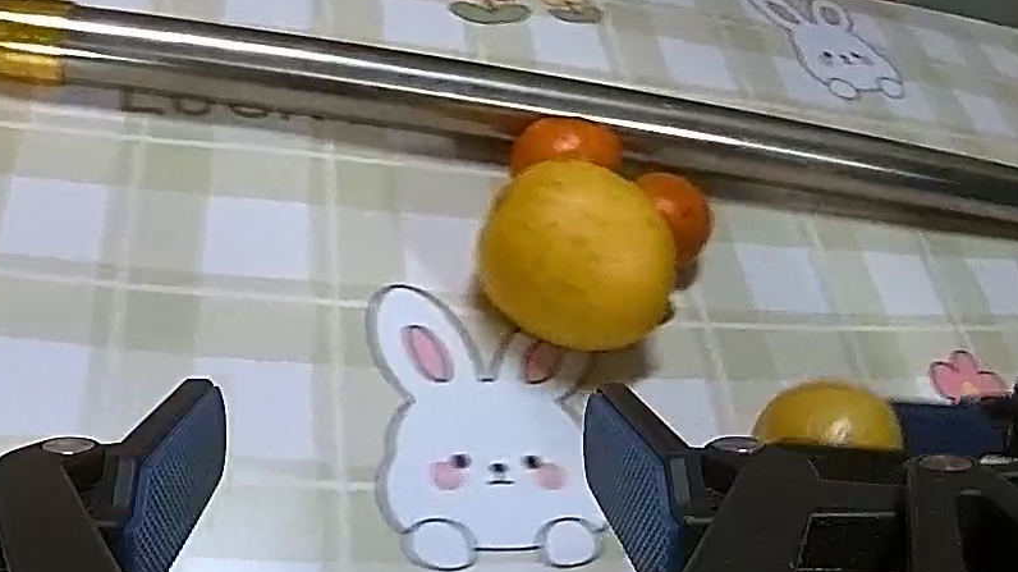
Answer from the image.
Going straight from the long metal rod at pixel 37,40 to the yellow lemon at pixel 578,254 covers 19.5 cm.
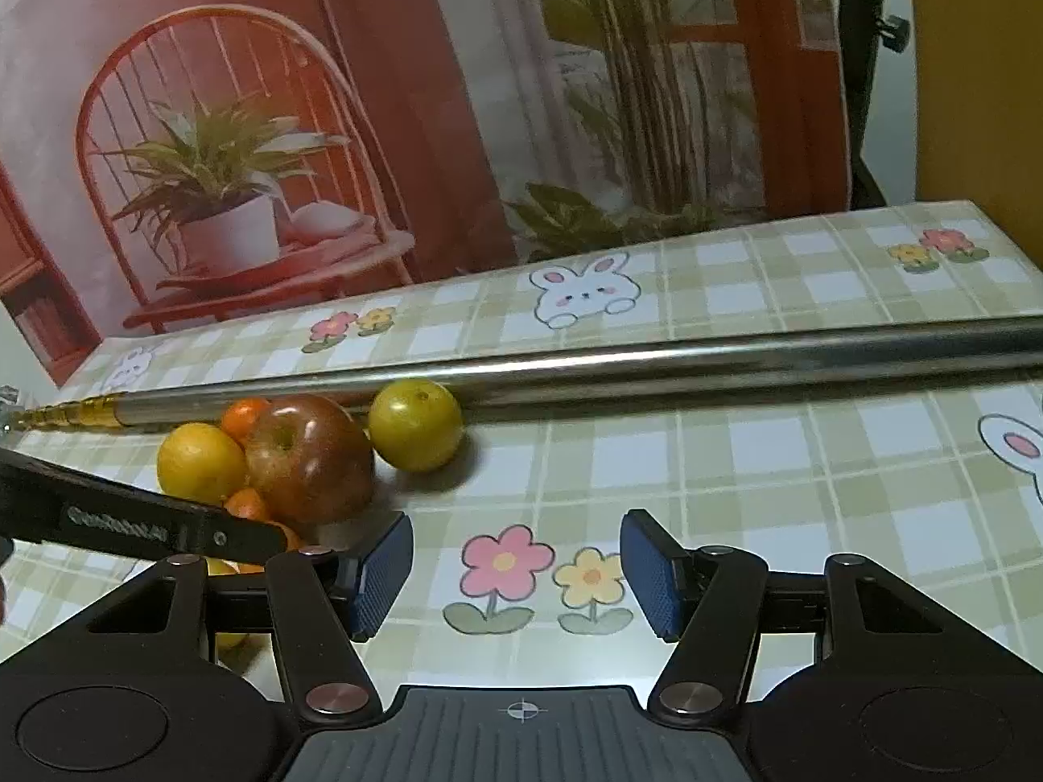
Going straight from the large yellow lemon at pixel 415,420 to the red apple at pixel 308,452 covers 5.4 cm.
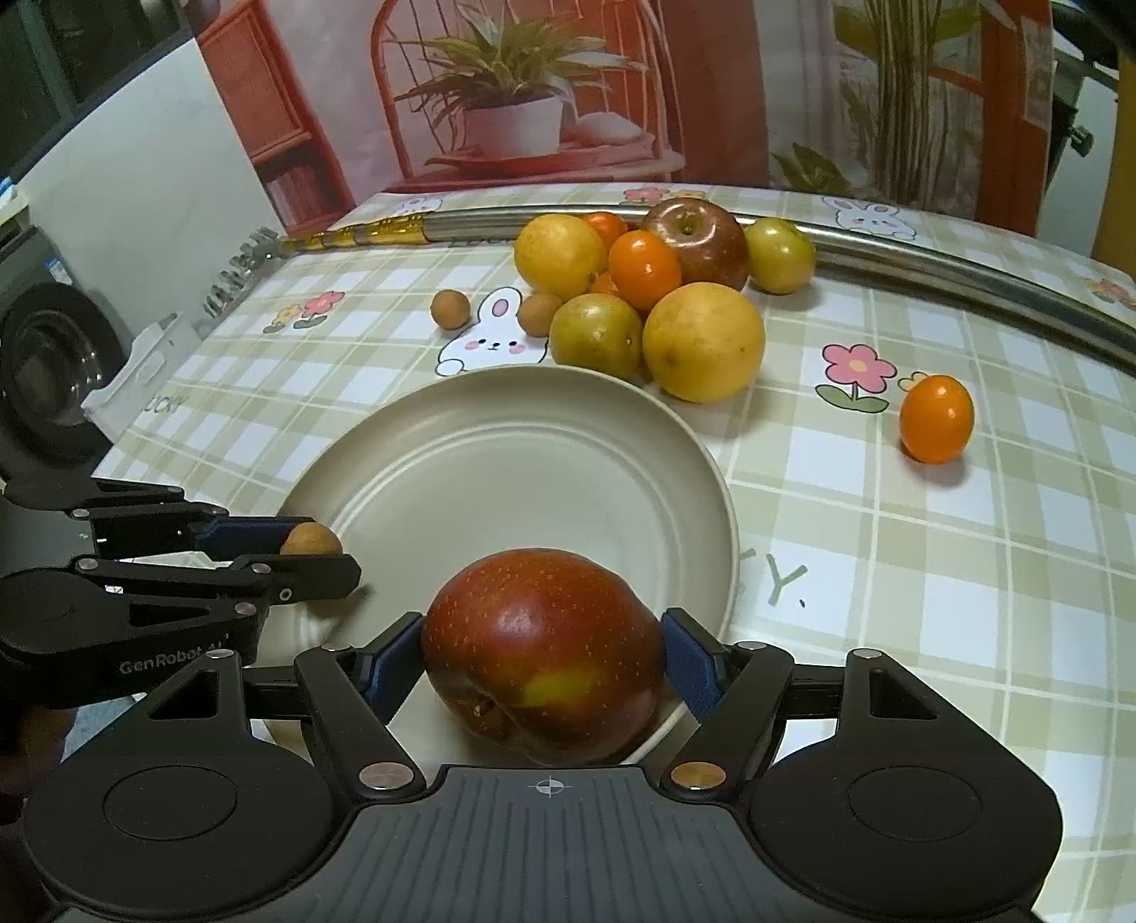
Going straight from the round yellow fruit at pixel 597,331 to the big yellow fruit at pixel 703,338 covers 5.2 cm.
